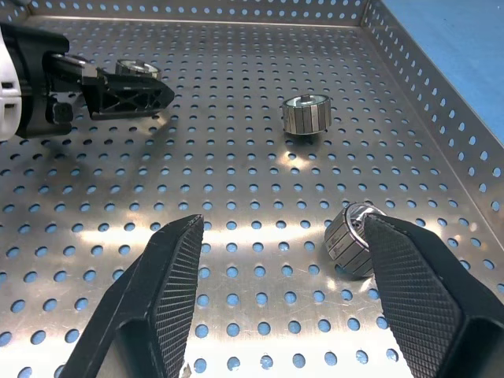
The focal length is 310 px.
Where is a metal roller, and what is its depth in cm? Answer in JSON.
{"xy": [307, 112], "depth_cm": 23.4}
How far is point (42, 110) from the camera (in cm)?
20.1
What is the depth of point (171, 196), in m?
0.212
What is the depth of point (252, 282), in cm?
17.4
